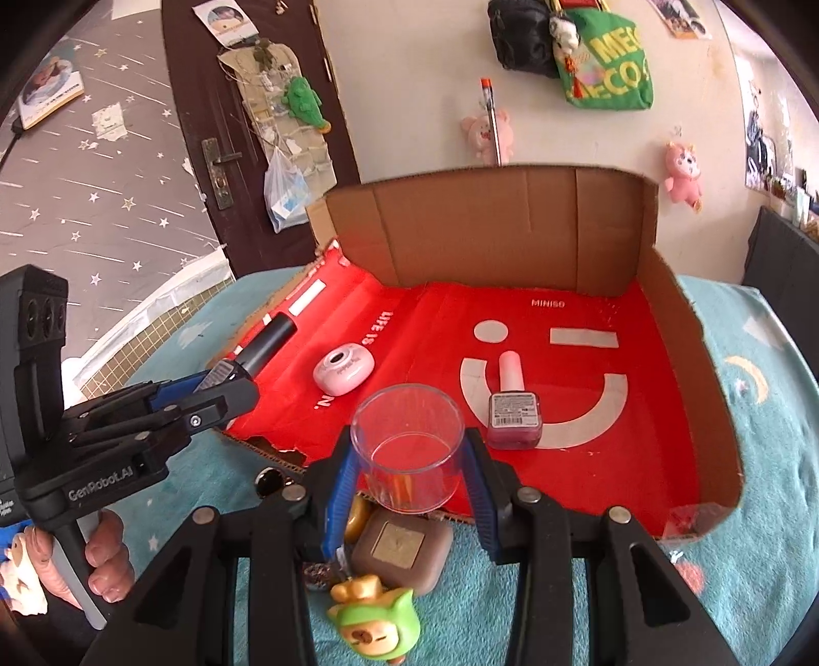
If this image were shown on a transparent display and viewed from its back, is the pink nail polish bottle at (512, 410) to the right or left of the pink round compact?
left

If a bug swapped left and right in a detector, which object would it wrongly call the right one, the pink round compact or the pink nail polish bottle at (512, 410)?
the pink round compact

